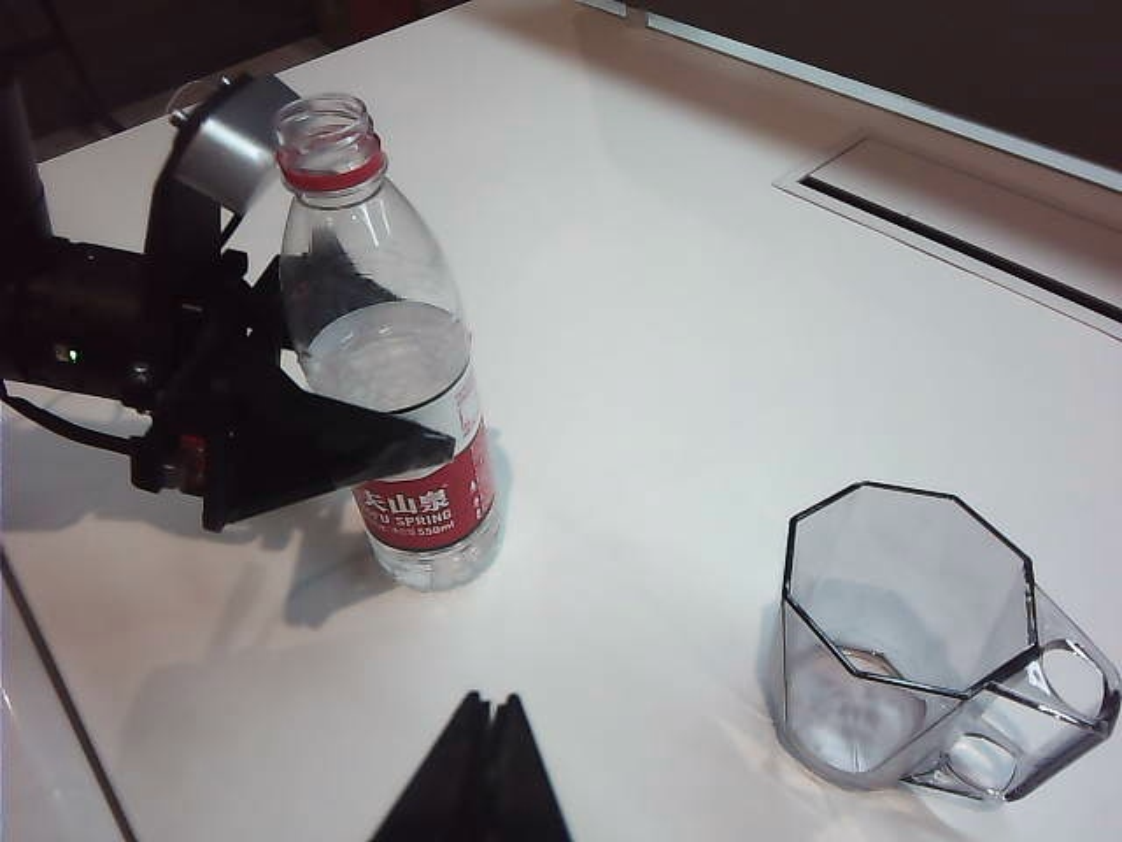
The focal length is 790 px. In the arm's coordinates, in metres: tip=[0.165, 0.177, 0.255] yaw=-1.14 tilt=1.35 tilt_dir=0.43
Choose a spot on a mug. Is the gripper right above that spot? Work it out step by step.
Mug: pixel (984, 700)
Spot straight below the gripper: below the picture
Gap right in the picture: about 0.131 m
Gap up in the picture: about 0.076 m
Picture right, in the arm's axes = (cos(yaw), sin(yaw)) = (cos(-1.14), sin(-1.14)) = (0.418, -0.909)
Picture up, in the arm's axes = (-sin(yaw), cos(yaw)) = (0.909, 0.418)
Move = gap right * picture right + gap up * picture up = 0.131 * (0.418, -0.909) + 0.076 * (0.909, 0.418) = (0.124, -0.087) m
New position = tip + move = (0.165, 0.177) + (0.124, -0.087) = (0.289, 0.090) m
Length of the move = sqrt(0.124^2 + (-0.087)^2) = 0.151 m
Lined up (within 0.02 m)? 0.151 >= 0.02, so no
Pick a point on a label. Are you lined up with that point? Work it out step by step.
Label: pixel (423, 509)
Spot straight below the gripper: below the picture
Gap right in the picture: about -0.058 m
Gap up in the picture: about 0.164 m
Picture right, in the arm's axes = (cos(yaw), sin(yaw)) = (cos(-1.14), sin(-1.14)) = (0.418, -0.909)
Picture up, in the arm's axes = (-sin(yaw), cos(yaw)) = (0.909, 0.418)
Move = gap right * picture right + gap up * picture up = -0.058 * (0.418, -0.909) + 0.164 * (0.909, 0.418) = (0.125, 0.121) m
New position = tip + move = (0.165, 0.177) + (0.125, 0.121) = (0.290, 0.298) m
Length of the move = sqrt(0.125^2 + 0.121^2) = 0.174 m
Lined up (within 0.02 m)? 0.174 >= 0.02, so no
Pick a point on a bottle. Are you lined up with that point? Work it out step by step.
Bottle: pixel (379, 334)
Spot straight below the gripper: below the picture
Gap right in the picture: about -0.058 m
Gap up in the picture: about 0.161 m
Picture right, in the arm's axes = (cos(yaw), sin(yaw)) = (cos(-1.14), sin(-1.14)) = (0.418, -0.909)
Picture up, in the arm's axes = (-sin(yaw), cos(yaw)) = (0.909, 0.418)
Move = gap right * picture right + gap up * picture up = -0.058 * (0.418, -0.909) + 0.161 * (0.909, 0.418) = (0.122, 0.120) m
New position = tip + move = (0.165, 0.177) + (0.122, 0.120) = (0.287, 0.297) m
Length of the move = sqrt(0.122^2 + 0.120^2) = 0.171 m
Lined up (within 0.02 m)? 0.171 >= 0.02, so no
